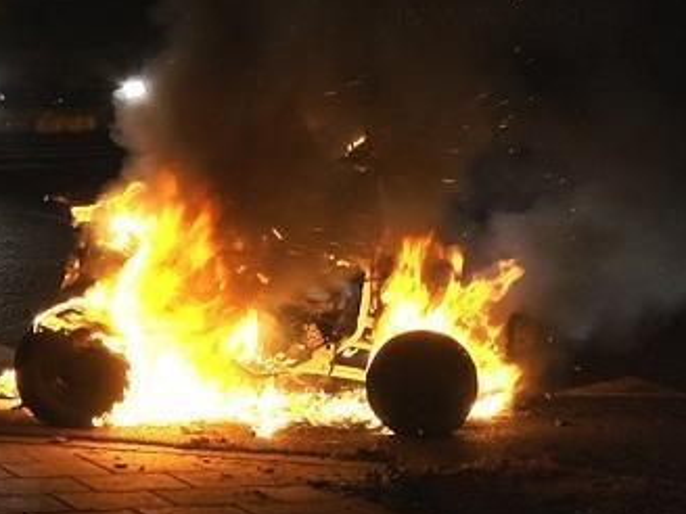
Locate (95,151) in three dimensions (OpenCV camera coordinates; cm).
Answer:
(-271, -116, 2130)

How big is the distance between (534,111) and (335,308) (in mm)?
2774

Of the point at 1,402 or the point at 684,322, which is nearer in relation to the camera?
the point at 1,402

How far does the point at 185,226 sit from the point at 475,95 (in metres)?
1.69

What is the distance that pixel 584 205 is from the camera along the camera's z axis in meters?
12.0

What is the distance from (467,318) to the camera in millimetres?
8597

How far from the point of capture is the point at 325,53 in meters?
8.52

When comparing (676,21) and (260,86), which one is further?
(676,21)

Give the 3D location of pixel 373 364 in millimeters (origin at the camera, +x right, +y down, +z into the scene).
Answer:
(122, 434, 7857)

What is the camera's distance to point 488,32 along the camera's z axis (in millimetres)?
9378

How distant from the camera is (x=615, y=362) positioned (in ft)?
32.4

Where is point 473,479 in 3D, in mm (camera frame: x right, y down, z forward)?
(453, 773, 6770)

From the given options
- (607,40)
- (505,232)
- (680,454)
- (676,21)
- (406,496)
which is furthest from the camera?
(676,21)

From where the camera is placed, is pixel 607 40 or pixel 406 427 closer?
pixel 406 427

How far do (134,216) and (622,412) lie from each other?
229 cm

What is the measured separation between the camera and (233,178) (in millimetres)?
8266

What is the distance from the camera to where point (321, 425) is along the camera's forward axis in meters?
8.09

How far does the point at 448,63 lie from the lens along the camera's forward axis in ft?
29.6

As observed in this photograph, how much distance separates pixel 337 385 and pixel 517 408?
34.3 inches

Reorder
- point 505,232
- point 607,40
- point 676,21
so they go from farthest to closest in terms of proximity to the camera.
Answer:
point 676,21, point 607,40, point 505,232

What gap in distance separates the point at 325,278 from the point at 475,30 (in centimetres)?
158

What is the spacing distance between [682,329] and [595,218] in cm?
140

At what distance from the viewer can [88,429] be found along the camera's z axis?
310 inches
